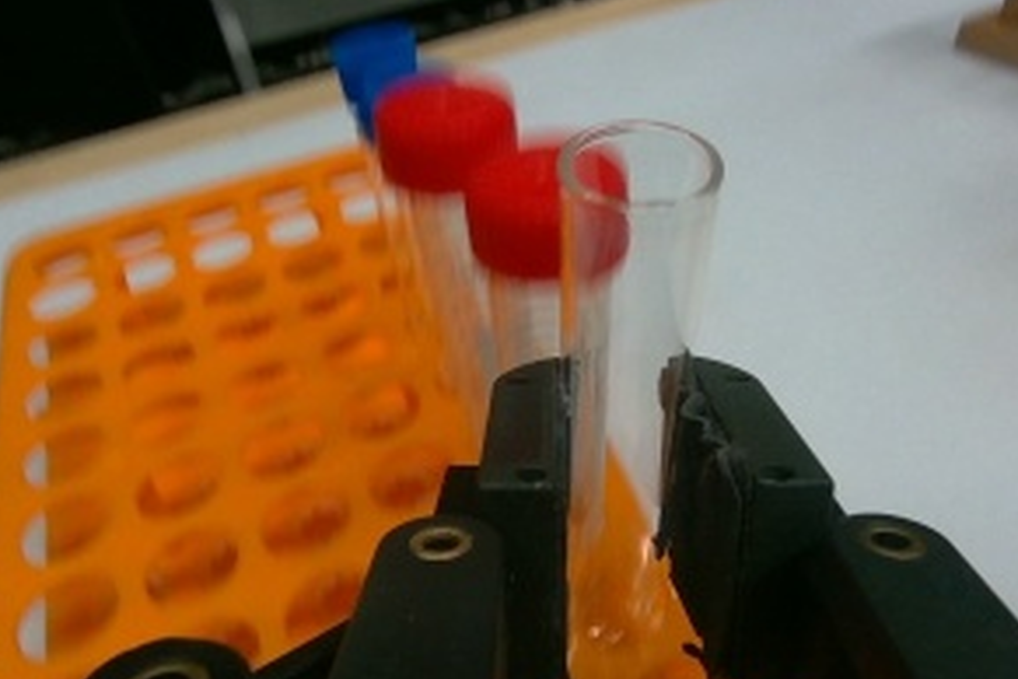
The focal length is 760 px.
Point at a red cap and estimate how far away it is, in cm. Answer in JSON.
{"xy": [442, 120], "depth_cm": 10.7}
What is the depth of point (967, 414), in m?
0.22
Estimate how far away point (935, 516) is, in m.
0.20
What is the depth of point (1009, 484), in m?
0.20
